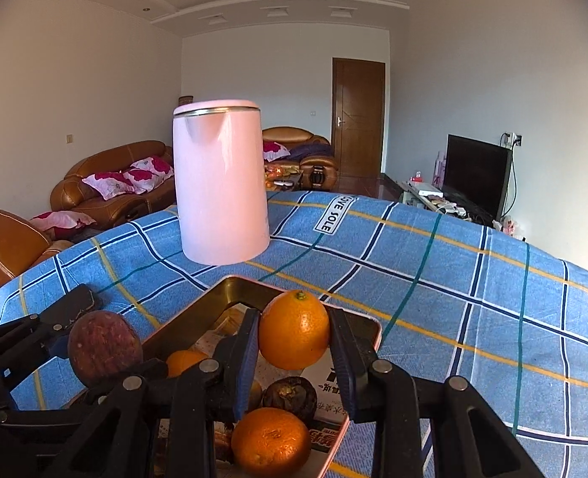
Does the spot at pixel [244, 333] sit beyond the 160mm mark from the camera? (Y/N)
N.
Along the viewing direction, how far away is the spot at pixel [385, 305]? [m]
0.266
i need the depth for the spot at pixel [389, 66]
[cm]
337.7
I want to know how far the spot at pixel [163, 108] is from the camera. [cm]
333.8
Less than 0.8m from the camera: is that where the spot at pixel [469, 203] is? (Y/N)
N.
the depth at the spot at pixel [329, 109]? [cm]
379.2
